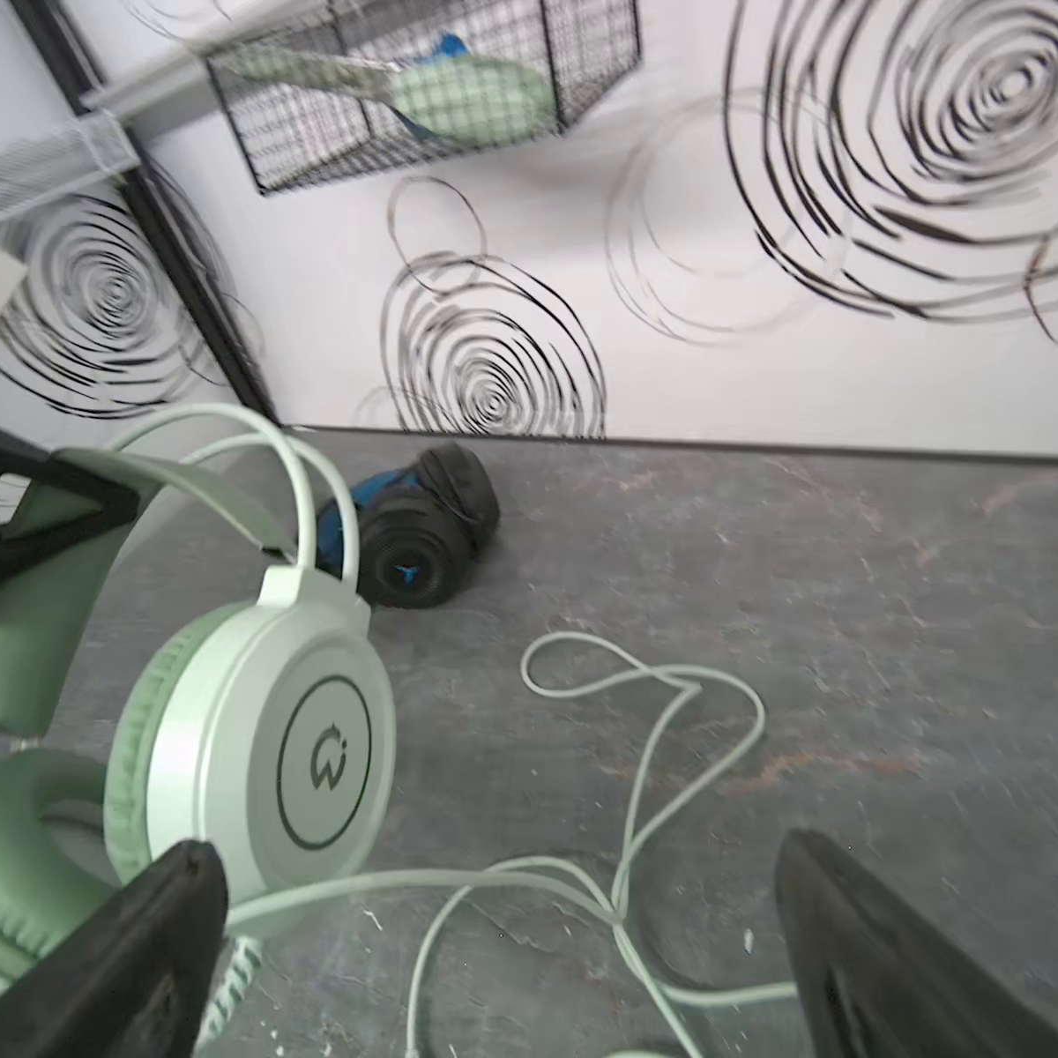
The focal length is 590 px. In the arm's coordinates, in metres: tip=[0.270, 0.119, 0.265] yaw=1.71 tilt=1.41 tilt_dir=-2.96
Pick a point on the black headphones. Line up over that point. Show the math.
Black headphones: at (425, 504)
Where the gripper would land: below the image
Gap right in the image ≈ -0.095 m
Gap up in the image ≈ 0.355 m
Image right, in the arm's axes = (cos(yaw), sin(yaw)) = (cos(1.71), sin(1.71)) = (-0.139, 0.990)
Image up, in the arm's axes = (-sin(yaw), cos(yaw)) = (-0.990, -0.139)
Move = gap right × image right + gap up × image up = -0.095 × (-0.139, 0.990) + 0.355 × (-0.990, -0.139) = (-0.338, -0.143) m
New position = tip + move = (0.270, 0.119) + (-0.338, -0.143) = (-0.068, -0.024) m
Length of the move = √((-0.338)² + (-0.143)²) = 0.367 m
Lined up before the move (within 0.02 m)? 0.367 ≥ 0.02, so no
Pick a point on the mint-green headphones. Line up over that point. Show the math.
Mint-green headphones: at (249, 762)
Where the gripper would land: below the image
Gap right in the image ≈ -0.083 m
Gap up in the image ≈ 0.056 m
Image right, in the arm's axes = (cos(yaw), sin(yaw)) = (cos(1.71), sin(1.71)) = (-0.139, 0.990)
Image up, in the arm's axes = (-sin(yaw), cos(yaw)) = (-0.990, -0.139)
Move = gap right × image right + gap up × image up = -0.083 × (-0.139, 0.990) + 0.056 × (-0.990, -0.139) = (-0.044, -0.090) m
New position = tip + move = (0.270, 0.119) + (-0.044, -0.090) = (0.226, 0.029) m
Length of the move = √((-0.044)² + (-0.090)²) = 0.100 m
Lined up before the move (within 0.02 m)? 0.100 ≥ 0.02, so no
